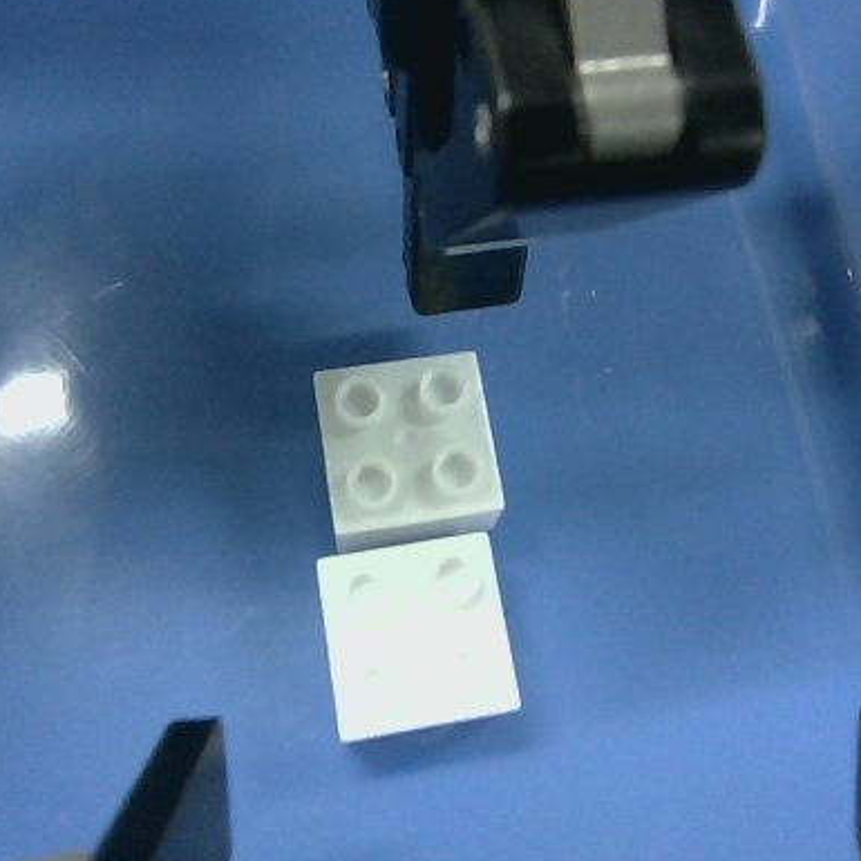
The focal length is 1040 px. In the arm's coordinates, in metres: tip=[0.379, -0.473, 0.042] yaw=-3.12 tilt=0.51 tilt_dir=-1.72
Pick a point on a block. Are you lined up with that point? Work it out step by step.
Block: at (417, 636)
Where the gripper would land: (501, 748)
Error right in the image ~ -0.018 m
Error up in the image ~ 0.017 m
Image right, in the arm's axes = (cos(yaw), sin(yaw)) = (cos(-3.12), sin(-3.12)) = (-1.000, -0.022)
Image up, in the arm's axes = (-sin(yaw), cos(yaw)) = (0.022, -1.000)
Move = error right * image right + error up * image up = -0.018 * (-1.000, -0.022) + 0.017 * (0.022, -1.000) = (0.018, -0.017) m
Target = tip + move = (0.379, -0.473) + (0.018, -0.017) = (0.397, -0.490) m
Distance to move = sqrt(0.018**2 + (-0.017)**2) = 0.025 m
Lined up (within 0.02 m)? 0.025 >= 0.02, so no
